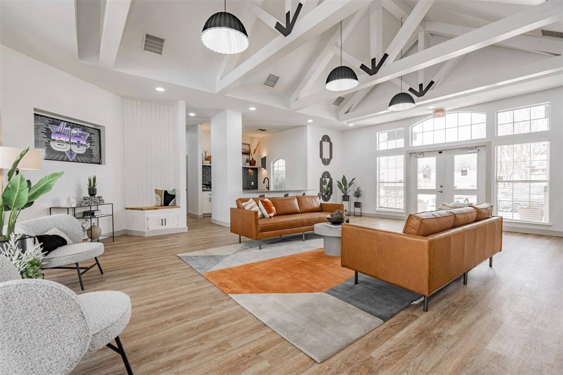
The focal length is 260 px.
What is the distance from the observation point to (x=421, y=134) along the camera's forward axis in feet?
24.3

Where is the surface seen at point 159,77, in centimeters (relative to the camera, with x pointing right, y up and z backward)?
(-224, 202, -470)

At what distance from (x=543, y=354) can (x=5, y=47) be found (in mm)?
6563

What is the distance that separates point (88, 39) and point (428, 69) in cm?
699

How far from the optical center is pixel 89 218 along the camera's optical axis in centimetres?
472

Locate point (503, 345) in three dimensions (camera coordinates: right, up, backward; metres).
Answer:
(1.57, -1.11, -1.81)

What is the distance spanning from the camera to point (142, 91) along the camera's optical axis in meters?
5.24

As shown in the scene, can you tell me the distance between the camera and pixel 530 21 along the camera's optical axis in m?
3.16

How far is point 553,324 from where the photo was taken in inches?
81.7

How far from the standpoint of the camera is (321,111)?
7578mm

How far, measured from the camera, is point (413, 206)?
24.8ft

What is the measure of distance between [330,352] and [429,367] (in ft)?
1.98

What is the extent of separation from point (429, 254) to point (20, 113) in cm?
547

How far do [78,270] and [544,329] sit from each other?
4337mm

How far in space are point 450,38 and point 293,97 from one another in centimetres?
369

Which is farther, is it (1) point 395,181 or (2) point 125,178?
(1) point 395,181

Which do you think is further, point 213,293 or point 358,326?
point 213,293

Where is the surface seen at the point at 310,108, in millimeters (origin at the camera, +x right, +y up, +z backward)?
(813, 2237, -7234)

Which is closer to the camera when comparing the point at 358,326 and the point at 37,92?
the point at 358,326

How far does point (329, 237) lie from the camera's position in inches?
154

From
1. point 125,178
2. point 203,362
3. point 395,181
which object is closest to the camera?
point 203,362

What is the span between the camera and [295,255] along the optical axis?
3.96 metres

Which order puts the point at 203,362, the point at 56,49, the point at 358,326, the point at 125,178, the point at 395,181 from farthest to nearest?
the point at 395,181
the point at 125,178
the point at 56,49
the point at 358,326
the point at 203,362
